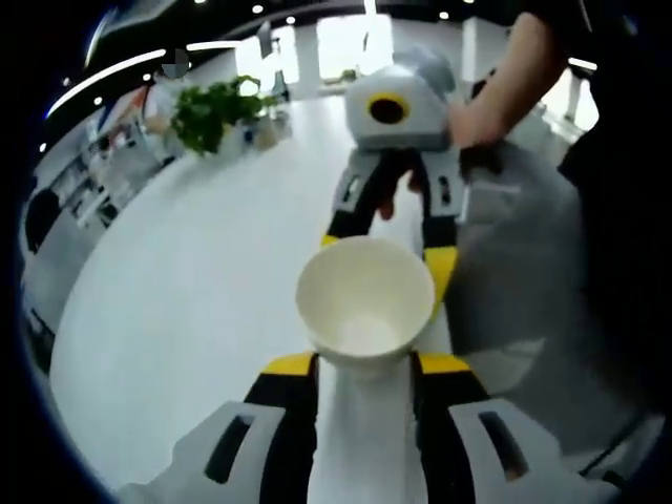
So how far away from us is the green plant at <209, 108> in this picture in millimeters? Leave out the unit.
Answer:
416
Say how far the white table at <200, 305> is from pixel <274, 400>. Answer in millimeters. Leave out the unit.
Answer:
258
Out of the white paper cup at <363, 302> and the white table at <200, 305>, which is closer in?
Answer:
white paper cup
What's the camera's distance to pixel <274, 400> in millimeters? Leave out the unit.
Answer:
63
Where along the depth axis is pixel <278, 331>, counting from the camera in millimeters? Leave out the unit.
Answer:
220
I want to know how far pixel <415, 282> is from the green plant at <209, 108>. Answer in millimeters. Leave out the unit.
Answer:
695
